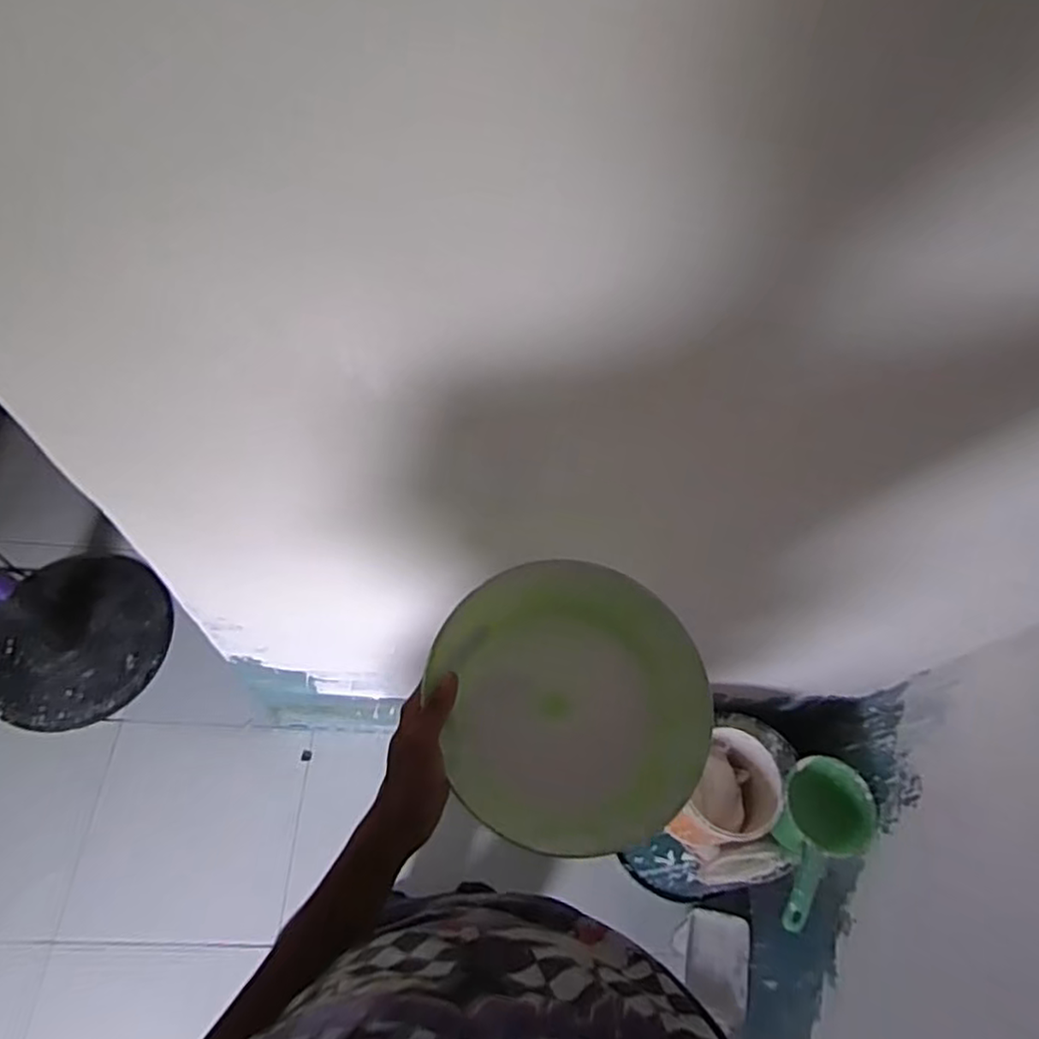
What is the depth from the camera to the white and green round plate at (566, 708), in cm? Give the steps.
Edges: (566, 560), (566, 857)
Actual size across the view ≈ 22.9 cm
Size in pixels = 857 − 560 = 297 px
Focal length ≈ 680 px
Distance = focal length × actual size / size in pixels = 680 × 22.9 / 297 = 52.4 cm
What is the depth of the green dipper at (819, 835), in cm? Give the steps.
Edges: (841, 760), (792, 933)
Actual size across the view ≈ 27.6 cm
Size in pixels = √((841 − 792)² + (933 − 760)²) = 180 px
Distance = focal length × actual size / size in pixels = 680 × 27.6 / 180 = 104.3 cm
